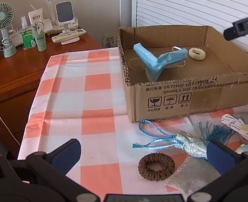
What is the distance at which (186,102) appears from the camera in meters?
0.300

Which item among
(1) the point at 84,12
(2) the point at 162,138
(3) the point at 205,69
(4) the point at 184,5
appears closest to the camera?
(2) the point at 162,138

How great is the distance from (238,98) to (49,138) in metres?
0.337

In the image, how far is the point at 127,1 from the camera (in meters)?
0.995

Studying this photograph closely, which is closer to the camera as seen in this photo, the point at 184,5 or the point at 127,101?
the point at 127,101

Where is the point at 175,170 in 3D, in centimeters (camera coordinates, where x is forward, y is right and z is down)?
(25.0, 6.9, 9.6)

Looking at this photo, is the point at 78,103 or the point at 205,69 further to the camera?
the point at 205,69

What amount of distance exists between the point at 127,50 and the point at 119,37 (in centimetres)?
8.3

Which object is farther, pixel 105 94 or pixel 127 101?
pixel 105 94

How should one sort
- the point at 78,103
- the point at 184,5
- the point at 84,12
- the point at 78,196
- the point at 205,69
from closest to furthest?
the point at 78,196 → the point at 78,103 → the point at 205,69 → the point at 184,5 → the point at 84,12

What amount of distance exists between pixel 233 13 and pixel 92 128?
55.8cm

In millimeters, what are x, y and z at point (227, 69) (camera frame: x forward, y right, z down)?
(400, 237, -72)

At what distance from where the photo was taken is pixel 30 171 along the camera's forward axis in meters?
0.085

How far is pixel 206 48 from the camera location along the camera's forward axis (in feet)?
1.626

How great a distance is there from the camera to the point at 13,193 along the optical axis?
0.191 feet

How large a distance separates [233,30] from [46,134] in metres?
0.329

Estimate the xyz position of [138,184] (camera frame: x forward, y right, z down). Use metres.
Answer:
(0.241, 0.018, 0.110)

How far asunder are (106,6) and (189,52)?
2.272 ft

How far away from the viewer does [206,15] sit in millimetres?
620

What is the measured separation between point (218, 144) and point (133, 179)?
0.518 feet

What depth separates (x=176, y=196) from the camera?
6.0 centimetres

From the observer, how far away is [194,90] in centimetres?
28.6

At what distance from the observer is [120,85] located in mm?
403
